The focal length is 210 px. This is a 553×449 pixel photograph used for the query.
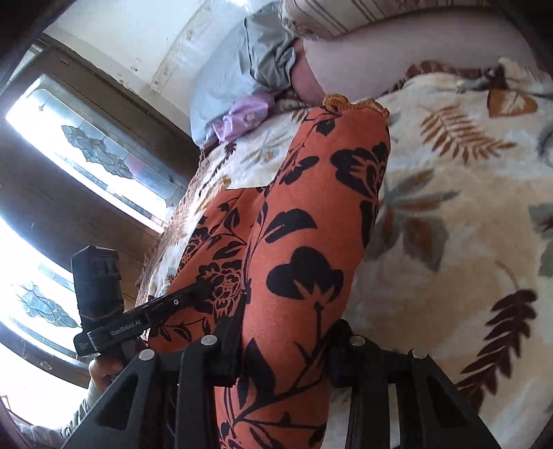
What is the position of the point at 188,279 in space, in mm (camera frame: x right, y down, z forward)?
(-98, 39, 209)

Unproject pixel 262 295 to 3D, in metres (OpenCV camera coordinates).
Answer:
(-0.007, 0.021, 0.085)

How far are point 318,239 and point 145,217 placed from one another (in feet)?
3.856

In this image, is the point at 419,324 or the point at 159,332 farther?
the point at 159,332

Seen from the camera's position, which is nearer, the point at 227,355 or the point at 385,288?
the point at 227,355

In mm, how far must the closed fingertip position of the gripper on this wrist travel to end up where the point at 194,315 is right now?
118

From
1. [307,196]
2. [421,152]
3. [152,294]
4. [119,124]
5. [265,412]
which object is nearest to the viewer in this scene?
[265,412]

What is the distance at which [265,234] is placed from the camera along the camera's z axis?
0.101 meters

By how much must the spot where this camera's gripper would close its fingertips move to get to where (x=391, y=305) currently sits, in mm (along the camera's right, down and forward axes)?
(108, 24, 52)

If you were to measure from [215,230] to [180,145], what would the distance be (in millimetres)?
1146

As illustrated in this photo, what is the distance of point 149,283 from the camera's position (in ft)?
1.870

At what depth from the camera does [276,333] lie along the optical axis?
0.076 meters

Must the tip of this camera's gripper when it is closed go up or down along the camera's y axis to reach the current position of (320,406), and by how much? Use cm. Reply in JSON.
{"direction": "down", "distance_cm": 3.7}

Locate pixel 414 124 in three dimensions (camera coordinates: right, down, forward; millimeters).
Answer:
(222, -197, 259)

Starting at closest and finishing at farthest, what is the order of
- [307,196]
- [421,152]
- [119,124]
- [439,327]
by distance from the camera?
[307,196], [439,327], [421,152], [119,124]

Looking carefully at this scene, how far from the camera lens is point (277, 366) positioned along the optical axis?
7.1 cm

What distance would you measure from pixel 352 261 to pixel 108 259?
0.854 feet

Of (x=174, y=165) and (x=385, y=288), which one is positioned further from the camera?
(x=174, y=165)

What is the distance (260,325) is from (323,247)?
0.136ft

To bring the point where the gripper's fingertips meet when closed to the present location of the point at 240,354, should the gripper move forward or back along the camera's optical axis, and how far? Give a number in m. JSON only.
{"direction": "back", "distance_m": 0.051}

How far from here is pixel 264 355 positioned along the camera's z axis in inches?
2.91

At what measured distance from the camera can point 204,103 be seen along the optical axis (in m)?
0.691

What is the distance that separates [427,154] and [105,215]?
122.1 cm

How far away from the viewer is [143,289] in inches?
23.72

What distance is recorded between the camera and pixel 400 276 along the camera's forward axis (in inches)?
7.46

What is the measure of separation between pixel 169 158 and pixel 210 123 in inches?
20.84

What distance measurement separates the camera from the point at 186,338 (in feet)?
0.626
